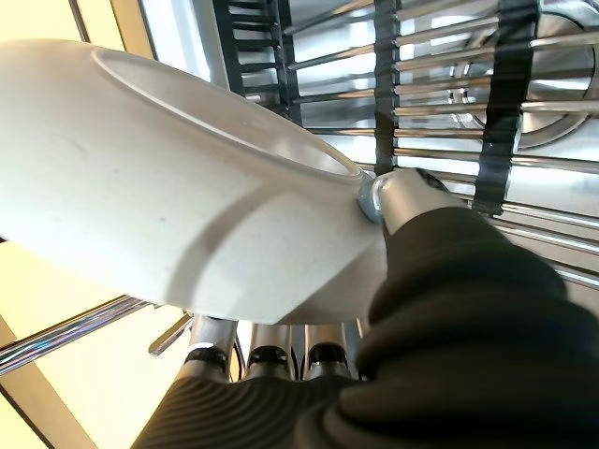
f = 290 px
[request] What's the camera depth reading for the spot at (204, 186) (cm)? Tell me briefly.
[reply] Somewhere near 7.9 cm.
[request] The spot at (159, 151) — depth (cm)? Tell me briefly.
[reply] Close to 7.8 cm.
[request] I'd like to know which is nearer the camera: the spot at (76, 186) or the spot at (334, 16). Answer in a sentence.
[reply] Pretty sure it's the spot at (76, 186).
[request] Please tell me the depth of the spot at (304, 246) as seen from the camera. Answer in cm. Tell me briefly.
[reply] 8.7 cm.
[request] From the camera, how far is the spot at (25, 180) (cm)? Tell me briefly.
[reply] About 7.0 cm from the camera.
